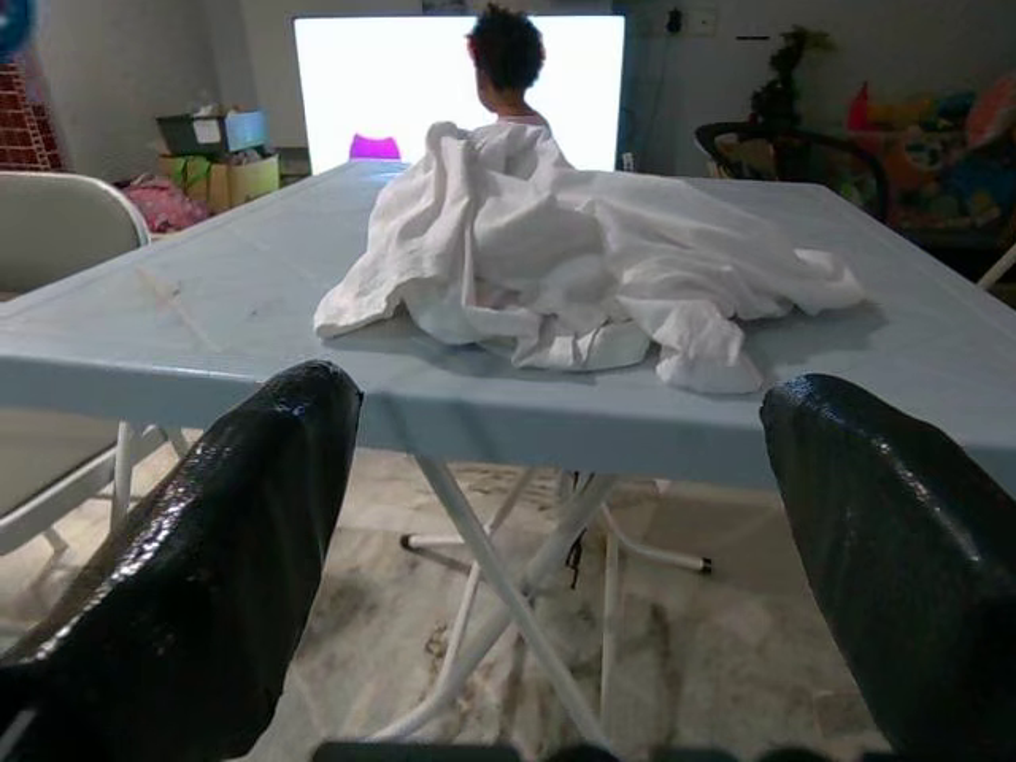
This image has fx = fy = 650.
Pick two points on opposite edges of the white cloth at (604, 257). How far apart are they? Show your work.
Actual size ~ 34.5 cm
Endpoints: (370, 223), (860, 296)
Size in the image = sqrt((860 - 370)**2 + (296 - 223)**2) = 495 px
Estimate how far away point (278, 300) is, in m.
0.512
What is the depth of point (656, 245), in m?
0.413
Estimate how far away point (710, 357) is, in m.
0.364
